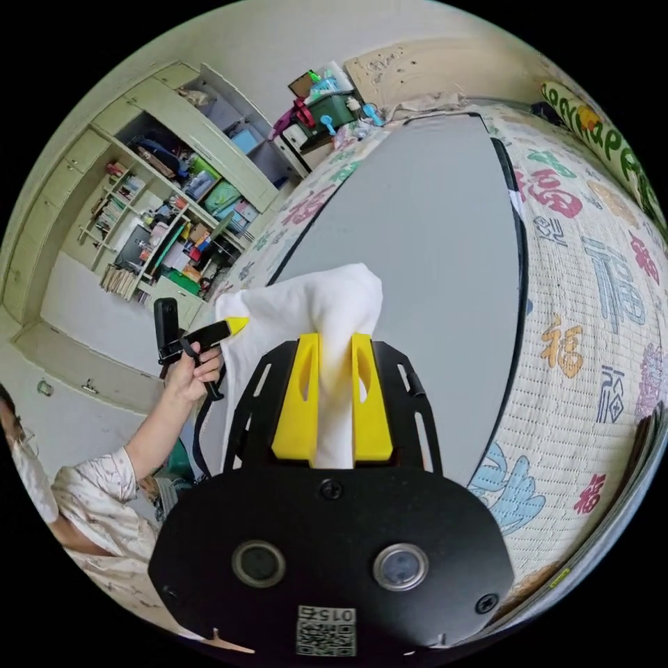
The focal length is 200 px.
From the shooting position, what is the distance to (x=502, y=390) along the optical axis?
0.646ft

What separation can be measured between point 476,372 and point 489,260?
215 millimetres

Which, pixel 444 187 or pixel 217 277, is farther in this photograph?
pixel 217 277

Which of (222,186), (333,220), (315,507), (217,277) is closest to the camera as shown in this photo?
(315,507)

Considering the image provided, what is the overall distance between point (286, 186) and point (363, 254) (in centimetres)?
391.3

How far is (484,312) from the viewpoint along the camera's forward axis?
9.64 inches

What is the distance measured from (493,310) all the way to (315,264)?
449mm

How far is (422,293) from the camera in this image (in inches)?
12.35

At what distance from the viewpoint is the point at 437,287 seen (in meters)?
0.304

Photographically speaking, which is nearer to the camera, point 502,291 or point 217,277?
point 502,291

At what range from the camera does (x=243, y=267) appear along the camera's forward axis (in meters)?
0.932

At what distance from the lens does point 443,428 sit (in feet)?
0.730

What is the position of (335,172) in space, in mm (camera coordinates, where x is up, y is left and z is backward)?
(969, -4, -890)

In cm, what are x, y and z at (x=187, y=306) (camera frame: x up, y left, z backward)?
(59.0, 248.9, -276.1)

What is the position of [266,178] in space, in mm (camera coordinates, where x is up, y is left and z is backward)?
(2929, 1241, -2717)

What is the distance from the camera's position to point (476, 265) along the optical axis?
0.287 metres

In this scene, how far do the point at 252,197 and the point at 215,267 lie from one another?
145.2 centimetres

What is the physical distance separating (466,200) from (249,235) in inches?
138.33

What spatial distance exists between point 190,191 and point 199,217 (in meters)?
0.491

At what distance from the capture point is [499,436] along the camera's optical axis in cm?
18.4

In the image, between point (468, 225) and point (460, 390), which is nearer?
point (460, 390)

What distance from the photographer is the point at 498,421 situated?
0.623 ft

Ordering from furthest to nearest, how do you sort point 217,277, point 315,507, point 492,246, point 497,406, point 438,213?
point 217,277 → point 438,213 → point 492,246 → point 497,406 → point 315,507
